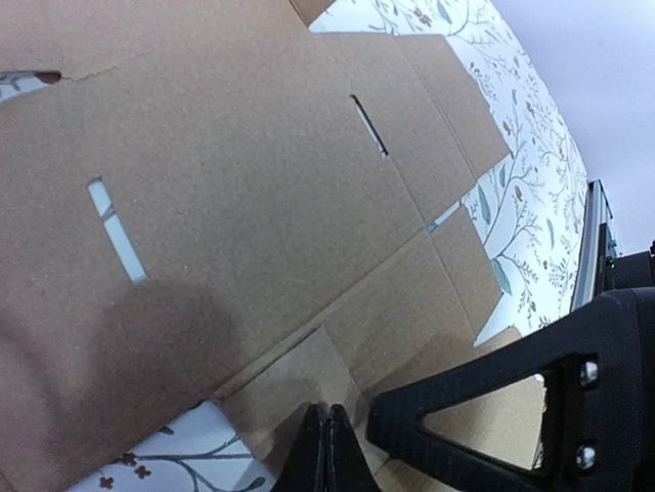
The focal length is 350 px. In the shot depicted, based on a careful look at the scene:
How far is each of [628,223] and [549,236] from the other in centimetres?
41.6

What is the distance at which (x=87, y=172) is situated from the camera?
7.7 centimetres

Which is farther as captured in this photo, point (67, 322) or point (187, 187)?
point (187, 187)

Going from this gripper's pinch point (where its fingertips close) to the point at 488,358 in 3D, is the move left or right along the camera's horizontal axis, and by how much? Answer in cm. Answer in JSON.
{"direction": "right", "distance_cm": 4.4}

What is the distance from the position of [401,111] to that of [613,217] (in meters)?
0.554

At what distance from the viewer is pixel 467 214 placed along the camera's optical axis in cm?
17.0

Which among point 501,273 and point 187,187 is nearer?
point 187,187

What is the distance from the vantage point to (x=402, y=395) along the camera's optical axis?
0.311ft

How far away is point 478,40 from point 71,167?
0.324 m

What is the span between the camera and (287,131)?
0.117 metres

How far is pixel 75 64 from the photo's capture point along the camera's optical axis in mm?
79

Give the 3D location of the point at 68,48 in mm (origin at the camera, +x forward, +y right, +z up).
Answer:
(77, -80, 60)

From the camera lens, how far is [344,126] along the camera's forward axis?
134 mm

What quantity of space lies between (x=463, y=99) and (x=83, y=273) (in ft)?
0.733

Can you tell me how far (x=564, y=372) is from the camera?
7.3 centimetres

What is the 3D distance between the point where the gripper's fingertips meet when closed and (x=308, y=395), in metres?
0.010

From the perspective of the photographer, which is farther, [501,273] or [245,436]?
[501,273]

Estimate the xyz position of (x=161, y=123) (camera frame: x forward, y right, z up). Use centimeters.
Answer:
(9.2, -4.9, 3.5)

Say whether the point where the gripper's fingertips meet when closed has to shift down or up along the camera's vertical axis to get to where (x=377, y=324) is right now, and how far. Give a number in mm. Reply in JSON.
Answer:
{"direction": "up", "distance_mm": 23}

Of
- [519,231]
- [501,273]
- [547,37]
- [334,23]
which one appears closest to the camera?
[334,23]

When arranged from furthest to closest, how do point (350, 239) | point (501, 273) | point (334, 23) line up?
point (501, 273) → point (334, 23) → point (350, 239)

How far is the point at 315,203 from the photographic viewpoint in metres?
0.117

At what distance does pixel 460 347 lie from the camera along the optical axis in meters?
0.144

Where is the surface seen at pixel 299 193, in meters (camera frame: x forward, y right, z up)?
(0.114, -0.008, 0.015)

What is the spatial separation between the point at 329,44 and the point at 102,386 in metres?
0.156

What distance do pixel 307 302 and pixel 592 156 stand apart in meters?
0.550

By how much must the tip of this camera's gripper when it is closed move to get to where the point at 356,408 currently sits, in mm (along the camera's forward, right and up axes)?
(15, 10, -3)
